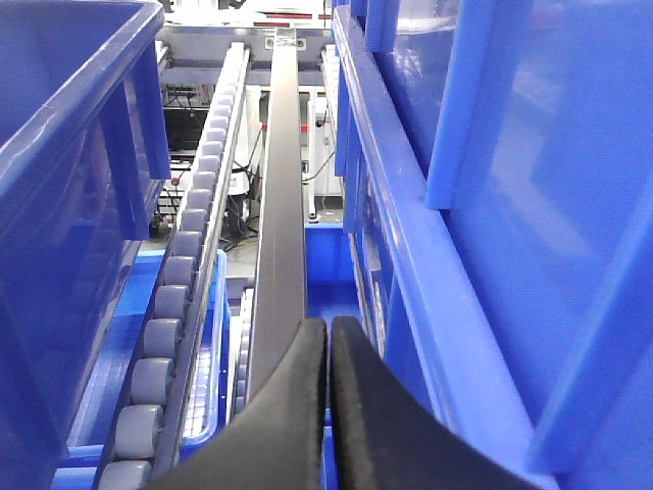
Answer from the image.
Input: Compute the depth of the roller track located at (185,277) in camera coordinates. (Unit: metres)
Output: 0.414 m from the camera.
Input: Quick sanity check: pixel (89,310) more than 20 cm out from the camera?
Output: yes
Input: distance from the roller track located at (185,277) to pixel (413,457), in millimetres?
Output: roughly 372 mm
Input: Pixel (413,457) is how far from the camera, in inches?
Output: Approximately 2.5 in.
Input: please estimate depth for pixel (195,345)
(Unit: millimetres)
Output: Pixel (195,345) sits about 383 mm away.
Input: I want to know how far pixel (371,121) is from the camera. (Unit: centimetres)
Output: Pixel (371,121) sits about 26.1 cm away.
